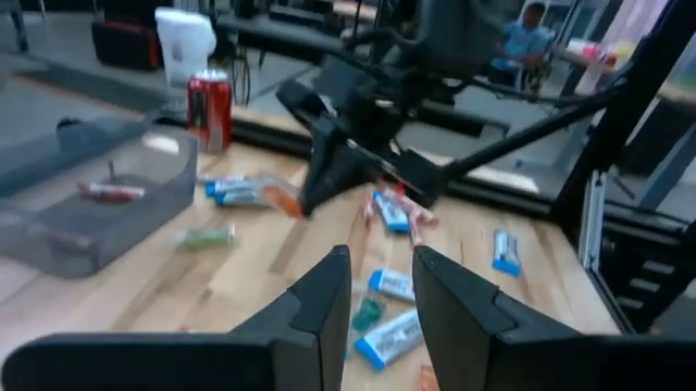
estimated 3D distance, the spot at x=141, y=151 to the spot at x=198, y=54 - 133 inches
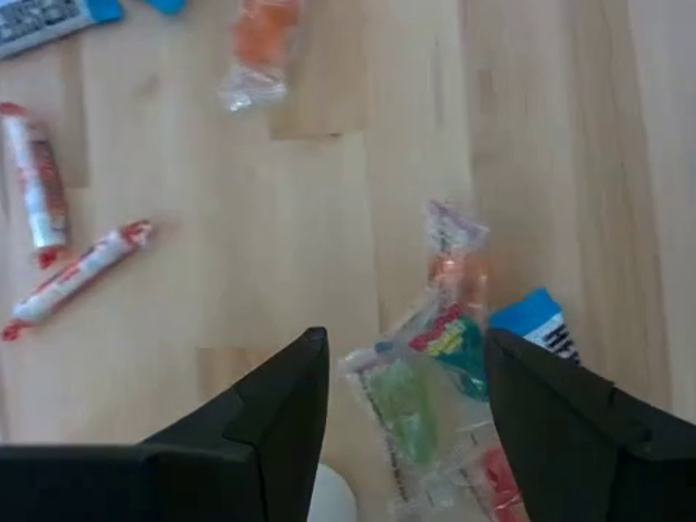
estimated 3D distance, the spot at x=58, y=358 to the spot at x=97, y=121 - 5 inches
